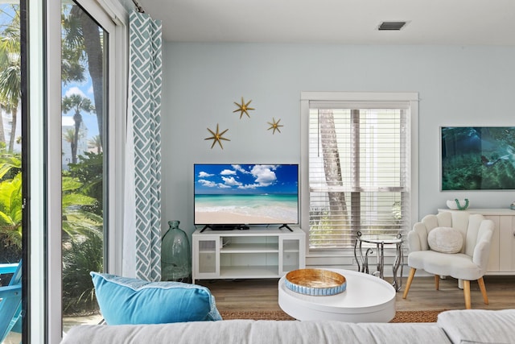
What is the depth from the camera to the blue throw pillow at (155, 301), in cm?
103.9
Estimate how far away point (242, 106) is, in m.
4.12
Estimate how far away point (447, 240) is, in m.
3.54
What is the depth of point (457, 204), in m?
3.99
